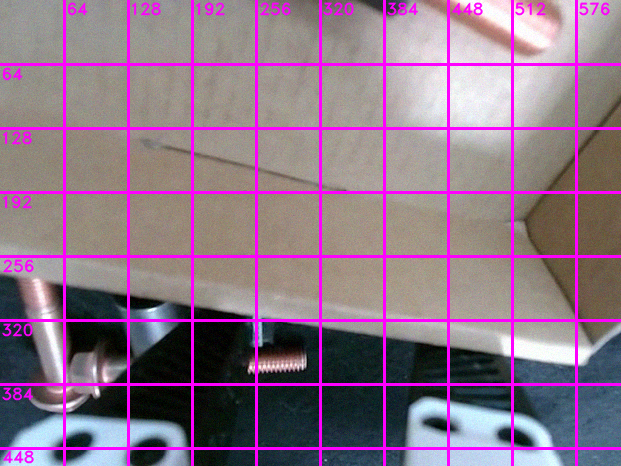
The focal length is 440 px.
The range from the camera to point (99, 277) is 82 millimeters.
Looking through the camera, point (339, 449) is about 172 millimeters away.
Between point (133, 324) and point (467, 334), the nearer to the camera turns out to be point (467, 334).
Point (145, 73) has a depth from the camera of 96 millimeters.
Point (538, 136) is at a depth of 100 millimeters.
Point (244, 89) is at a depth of 97 millimeters.
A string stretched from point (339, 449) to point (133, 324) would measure 96 millimeters.
